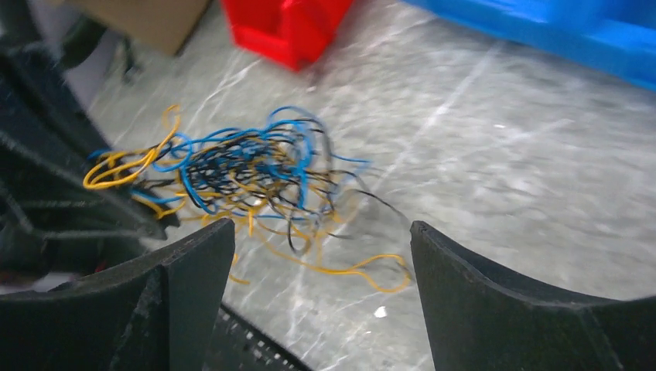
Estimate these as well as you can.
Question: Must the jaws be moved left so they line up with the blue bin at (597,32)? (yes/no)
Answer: No.

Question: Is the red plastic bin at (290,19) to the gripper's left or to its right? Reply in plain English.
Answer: That's left.

